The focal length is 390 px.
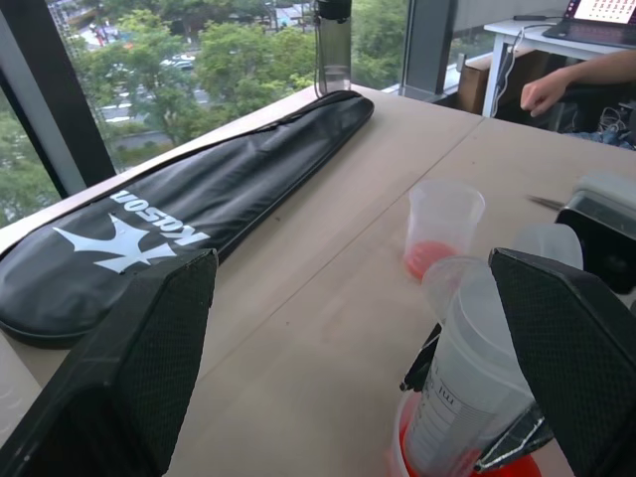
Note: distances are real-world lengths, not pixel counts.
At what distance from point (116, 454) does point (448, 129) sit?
0.722 m

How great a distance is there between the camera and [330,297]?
39.7 centimetres

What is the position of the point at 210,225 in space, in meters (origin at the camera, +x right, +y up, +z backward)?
(-0.120, 0.016, -0.438)

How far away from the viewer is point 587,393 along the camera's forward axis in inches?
2.61

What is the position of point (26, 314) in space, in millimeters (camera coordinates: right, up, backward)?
(-264, -68, -352)

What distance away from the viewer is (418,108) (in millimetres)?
759

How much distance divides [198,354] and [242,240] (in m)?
0.367

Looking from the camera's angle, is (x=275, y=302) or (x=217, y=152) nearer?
(x=275, y=302)

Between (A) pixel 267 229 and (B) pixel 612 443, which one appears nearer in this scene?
(B) pixel 612 443

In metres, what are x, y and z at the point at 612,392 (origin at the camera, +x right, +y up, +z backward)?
(0.047, -0.024, -0.061)

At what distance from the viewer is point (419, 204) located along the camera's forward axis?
405 mm

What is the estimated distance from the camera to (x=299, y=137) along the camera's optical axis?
595 millimetres

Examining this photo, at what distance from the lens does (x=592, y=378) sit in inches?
2.57

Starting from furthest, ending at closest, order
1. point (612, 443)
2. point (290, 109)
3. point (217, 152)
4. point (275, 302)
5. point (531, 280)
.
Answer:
point (290, 109)
point (217, 152)
point (275, 302)
point (531, 280)
point (612, 443)

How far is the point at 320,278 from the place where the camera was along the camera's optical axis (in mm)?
419

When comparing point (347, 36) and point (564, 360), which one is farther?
point (347, 36)

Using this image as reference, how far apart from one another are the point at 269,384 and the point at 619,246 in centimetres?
25.9

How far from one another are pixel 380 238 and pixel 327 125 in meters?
0.249

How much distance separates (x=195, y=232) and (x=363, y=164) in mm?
287

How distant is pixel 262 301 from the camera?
39.6 cm

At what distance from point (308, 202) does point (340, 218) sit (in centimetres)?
5.4

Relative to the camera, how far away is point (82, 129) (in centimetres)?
67.1

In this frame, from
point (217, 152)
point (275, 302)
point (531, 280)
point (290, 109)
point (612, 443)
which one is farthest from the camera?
point (290, 109)
